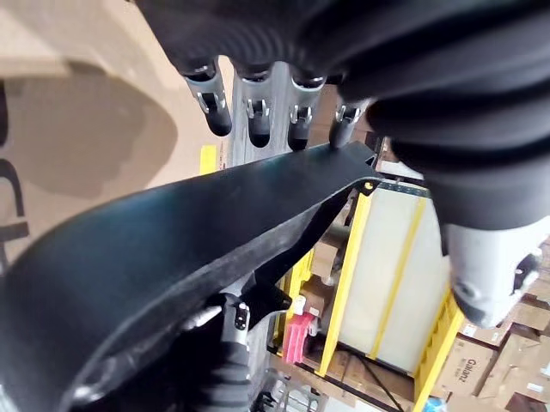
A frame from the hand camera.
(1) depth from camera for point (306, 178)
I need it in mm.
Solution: 139mm
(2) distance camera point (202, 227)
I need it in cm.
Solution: 9.5cm
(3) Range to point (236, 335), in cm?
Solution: 21.1cm
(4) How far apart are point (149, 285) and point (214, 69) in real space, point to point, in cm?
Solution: 8.5cm
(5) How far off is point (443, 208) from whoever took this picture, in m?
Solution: 0.076m
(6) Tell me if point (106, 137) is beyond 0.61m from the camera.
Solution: no
